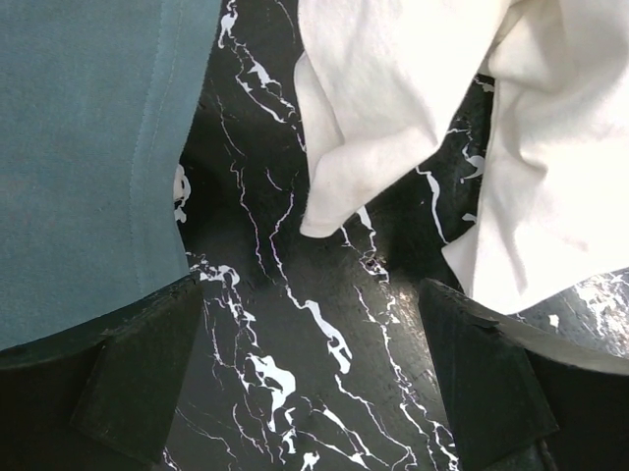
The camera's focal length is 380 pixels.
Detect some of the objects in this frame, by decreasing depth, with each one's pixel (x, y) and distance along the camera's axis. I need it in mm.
white cloth: [380, 85]; 176 mm
blue cloth: [98, 98]; 119 mm

